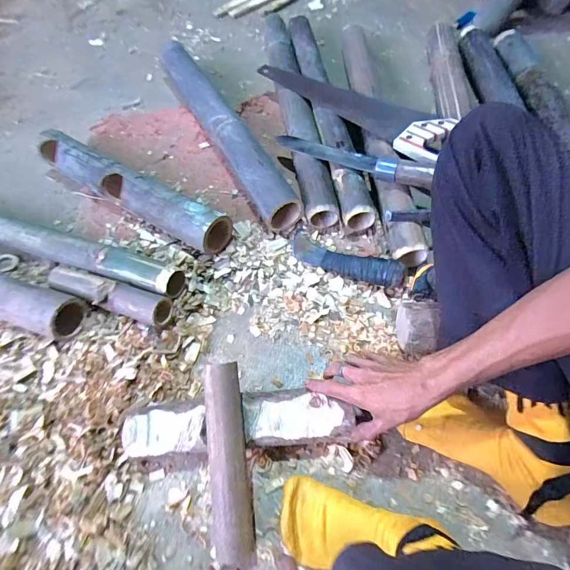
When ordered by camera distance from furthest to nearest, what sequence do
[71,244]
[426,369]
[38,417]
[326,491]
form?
[71,244]
[38,417]
[326,491]
[426,369]

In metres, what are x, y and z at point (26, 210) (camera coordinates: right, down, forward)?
(-0.533, -0.154, 0.779)

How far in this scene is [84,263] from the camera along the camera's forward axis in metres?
0.629

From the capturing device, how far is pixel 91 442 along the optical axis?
0.522m

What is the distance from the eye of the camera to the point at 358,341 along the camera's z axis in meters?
0.588

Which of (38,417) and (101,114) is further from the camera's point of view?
(101,114)

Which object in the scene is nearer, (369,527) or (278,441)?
(369,527)

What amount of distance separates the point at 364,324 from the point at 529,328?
27.6cm

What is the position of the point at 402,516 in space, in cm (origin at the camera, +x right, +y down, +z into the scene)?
(13.7, 26.9, 43.9)

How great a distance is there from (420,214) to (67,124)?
83.8cm

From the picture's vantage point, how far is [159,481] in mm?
522

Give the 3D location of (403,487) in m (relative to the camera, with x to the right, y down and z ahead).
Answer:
(0.155, 0.265, 0.496)

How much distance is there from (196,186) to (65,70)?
1.966 feet

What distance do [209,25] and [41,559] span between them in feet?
3.991

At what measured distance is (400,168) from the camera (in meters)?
0.630

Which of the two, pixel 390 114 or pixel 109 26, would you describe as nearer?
pixel 390 114

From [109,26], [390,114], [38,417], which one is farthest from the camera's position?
[109,26]

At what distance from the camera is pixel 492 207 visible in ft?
1.207

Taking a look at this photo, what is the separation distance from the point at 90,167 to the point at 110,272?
0.784 ft

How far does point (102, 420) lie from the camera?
1.751 feet

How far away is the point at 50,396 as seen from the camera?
570 millimetres

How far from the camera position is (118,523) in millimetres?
491

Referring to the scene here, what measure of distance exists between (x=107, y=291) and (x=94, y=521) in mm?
313
